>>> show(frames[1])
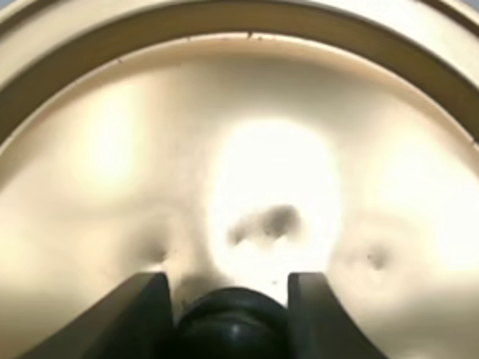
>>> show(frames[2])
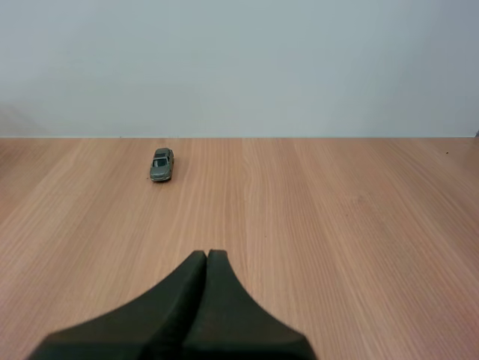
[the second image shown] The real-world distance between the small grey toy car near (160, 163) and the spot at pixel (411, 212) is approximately 31.2 centimetres.
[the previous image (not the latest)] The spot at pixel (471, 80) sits 14.1 centimetres from the camera.
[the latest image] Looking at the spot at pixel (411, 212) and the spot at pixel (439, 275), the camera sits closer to the spot at pixel (439, 275).
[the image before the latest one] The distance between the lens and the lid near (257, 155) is 15.0 centimetres.
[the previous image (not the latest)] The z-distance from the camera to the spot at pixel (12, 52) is 15.4 centimetres.
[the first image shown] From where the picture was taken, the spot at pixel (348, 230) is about 14.7 centimetres away.
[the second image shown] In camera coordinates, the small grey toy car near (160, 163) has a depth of 38.1 centimetres.
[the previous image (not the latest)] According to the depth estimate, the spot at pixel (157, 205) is 15.2 centimetres from the camera.
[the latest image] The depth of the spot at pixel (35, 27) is 38.3 centimetres.
